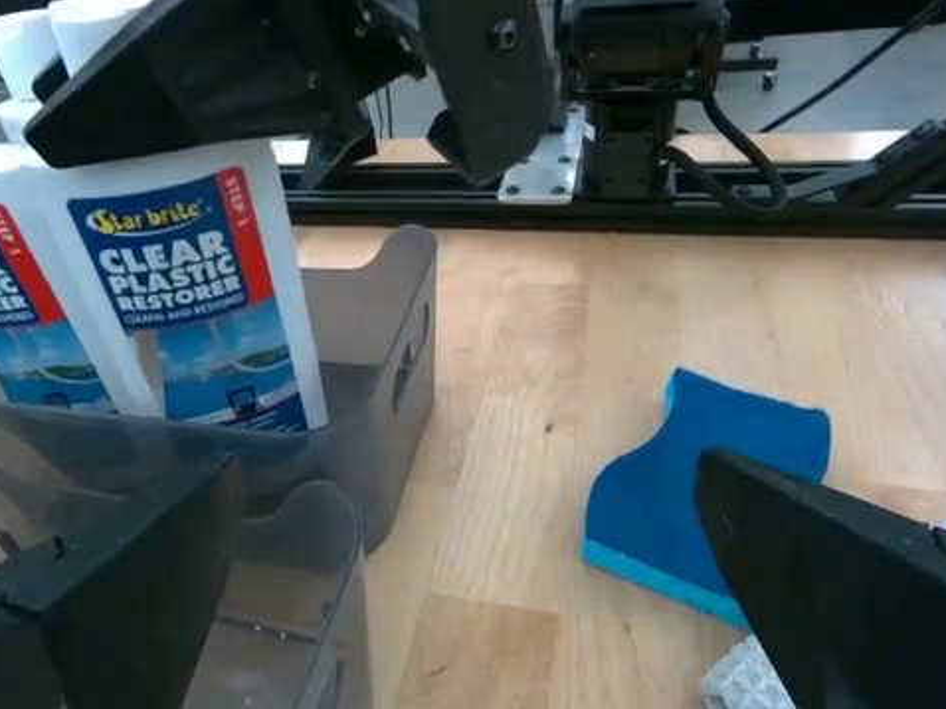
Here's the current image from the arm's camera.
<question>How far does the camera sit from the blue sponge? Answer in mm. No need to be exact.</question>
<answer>230</answer>
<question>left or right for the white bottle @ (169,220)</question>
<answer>left</answer>
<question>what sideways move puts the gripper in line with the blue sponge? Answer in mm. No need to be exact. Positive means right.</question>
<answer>76</answer>
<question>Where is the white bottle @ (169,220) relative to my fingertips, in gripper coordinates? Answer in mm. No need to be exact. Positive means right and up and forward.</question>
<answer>[-78, 30, 90]</answer>
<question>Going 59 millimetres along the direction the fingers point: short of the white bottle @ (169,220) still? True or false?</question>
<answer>True</answer>
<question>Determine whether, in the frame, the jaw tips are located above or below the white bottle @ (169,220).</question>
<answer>Below</answer>
